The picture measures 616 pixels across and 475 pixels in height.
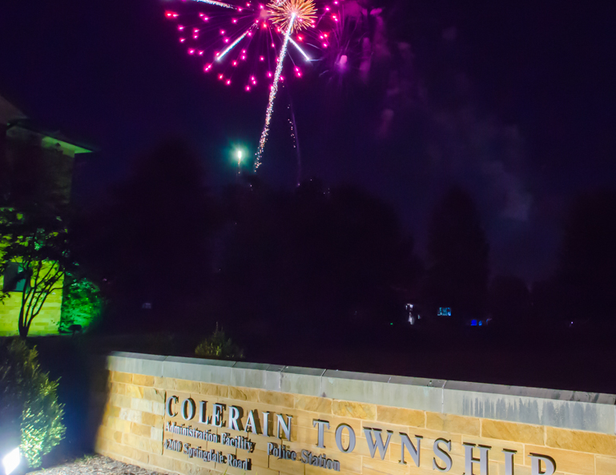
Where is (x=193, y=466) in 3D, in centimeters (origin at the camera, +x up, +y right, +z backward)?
(-275, -136, -697)

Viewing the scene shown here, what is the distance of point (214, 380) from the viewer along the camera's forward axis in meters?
6.79

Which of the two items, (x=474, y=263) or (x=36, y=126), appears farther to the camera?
(x=474, y=263)

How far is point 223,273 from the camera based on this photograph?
33.2 m

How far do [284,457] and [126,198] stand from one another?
78.6ft

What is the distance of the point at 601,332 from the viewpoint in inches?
1769

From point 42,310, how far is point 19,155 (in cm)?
850

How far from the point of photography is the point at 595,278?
51.2 metres

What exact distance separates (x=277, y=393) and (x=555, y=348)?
103ft

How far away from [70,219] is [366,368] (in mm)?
10945

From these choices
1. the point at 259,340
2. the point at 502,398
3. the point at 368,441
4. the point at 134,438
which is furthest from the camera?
the point at 259,340

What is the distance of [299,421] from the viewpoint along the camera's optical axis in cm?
586

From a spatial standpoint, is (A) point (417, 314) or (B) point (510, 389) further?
(A) point (417, 314)

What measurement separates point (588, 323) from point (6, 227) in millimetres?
50680

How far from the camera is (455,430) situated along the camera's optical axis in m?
4.70

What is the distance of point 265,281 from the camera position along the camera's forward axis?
33450 mm

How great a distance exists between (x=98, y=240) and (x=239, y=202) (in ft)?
61.1

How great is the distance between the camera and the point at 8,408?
296 inches

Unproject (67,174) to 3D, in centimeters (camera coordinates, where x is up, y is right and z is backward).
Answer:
(239, -904, -2212)

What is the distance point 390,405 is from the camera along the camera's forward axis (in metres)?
5.15

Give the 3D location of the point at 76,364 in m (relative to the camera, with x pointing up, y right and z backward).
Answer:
(-1.90, -3.46, -8.81)

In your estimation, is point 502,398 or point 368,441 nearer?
point 502,398

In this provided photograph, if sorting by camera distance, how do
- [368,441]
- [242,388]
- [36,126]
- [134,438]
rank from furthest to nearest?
1. [36,126]
2. [134,438]
3. [242,388]
4. [368,441]
